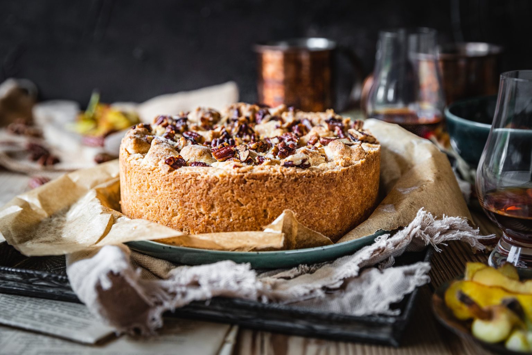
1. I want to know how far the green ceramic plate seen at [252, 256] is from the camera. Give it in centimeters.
56.3
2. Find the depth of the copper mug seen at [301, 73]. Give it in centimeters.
96.1
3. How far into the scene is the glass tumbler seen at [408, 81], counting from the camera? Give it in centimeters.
83.1
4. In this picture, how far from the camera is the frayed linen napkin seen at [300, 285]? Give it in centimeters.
54.6
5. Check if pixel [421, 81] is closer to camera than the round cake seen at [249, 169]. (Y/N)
N
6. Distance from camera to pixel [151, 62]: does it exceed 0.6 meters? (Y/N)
Y
